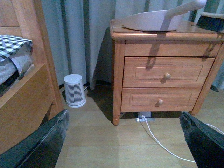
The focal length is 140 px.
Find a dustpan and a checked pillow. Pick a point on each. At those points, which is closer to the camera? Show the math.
Dustpan: at (153, 20), depth ≈ 47.9 cm
Checked pillow: at (12, 43), depth ≈ 40.6 cm
Depths: 40.6 < 47.9
Answer: checked pillow
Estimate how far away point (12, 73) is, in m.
0.379
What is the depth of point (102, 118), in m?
0.806
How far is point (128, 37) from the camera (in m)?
0.499
